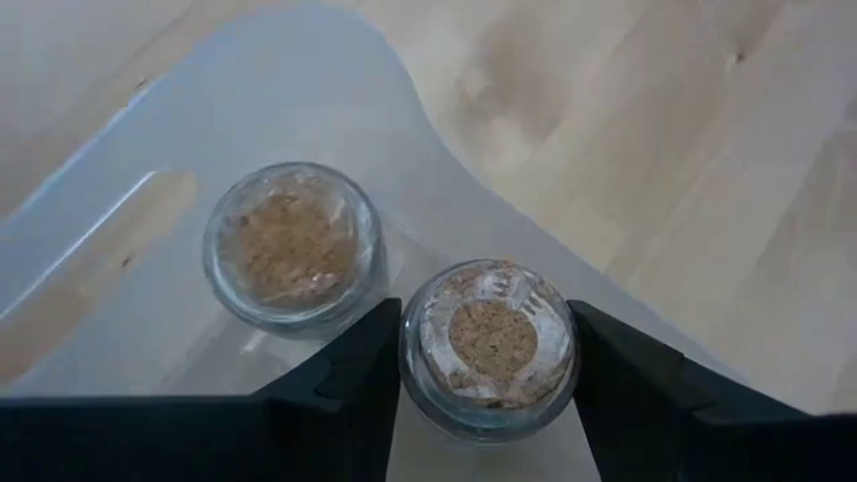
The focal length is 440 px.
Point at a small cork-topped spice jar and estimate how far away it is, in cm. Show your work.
Position in the image: (489, 354)
Edges: (480, 260), (496, 441)
Apparent size = sqrt((496 - 480)^2 + (441 - 260)^2) = 182 px
Real size ≈ 3.6 cm
Depth = focal length * real size / apparent size = 440 * 3.6 / 182 = 8.7 cm
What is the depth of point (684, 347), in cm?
16.0
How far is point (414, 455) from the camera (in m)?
0.127
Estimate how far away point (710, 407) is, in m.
0.058
